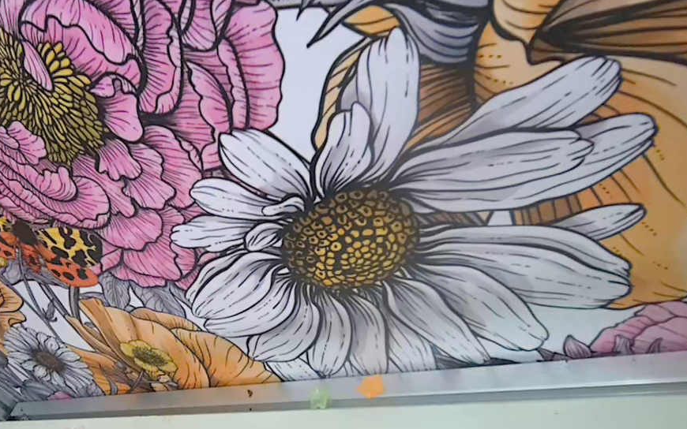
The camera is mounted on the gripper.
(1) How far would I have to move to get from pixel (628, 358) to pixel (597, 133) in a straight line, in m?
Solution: 0.166 m
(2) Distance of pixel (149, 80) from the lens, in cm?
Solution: 31.8 cm
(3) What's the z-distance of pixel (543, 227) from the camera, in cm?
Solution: 33.8 cm
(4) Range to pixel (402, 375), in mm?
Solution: 449 mm
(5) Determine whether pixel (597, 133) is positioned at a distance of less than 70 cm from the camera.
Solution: Yep
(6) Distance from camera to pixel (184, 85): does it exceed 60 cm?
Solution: Nope
